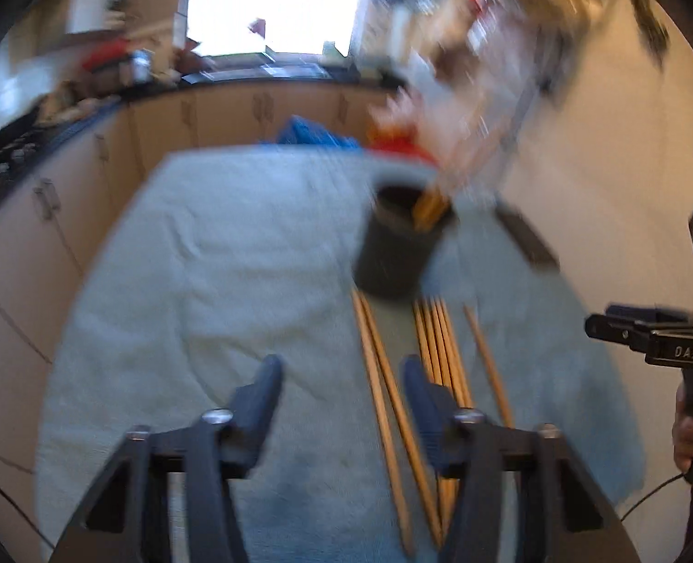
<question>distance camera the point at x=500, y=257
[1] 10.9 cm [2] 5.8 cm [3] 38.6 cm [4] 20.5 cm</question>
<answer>3</answer>
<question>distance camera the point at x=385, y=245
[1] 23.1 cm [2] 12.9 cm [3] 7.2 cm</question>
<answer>1</answer>
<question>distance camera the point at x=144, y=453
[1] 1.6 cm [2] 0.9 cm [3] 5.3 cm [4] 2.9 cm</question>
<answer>3</answer>
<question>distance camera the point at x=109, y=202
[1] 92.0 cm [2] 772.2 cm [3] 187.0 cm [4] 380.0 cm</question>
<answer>1</answer>
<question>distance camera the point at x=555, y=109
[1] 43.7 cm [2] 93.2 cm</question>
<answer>1</answer>
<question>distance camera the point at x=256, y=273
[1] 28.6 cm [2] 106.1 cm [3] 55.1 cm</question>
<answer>1</answer>
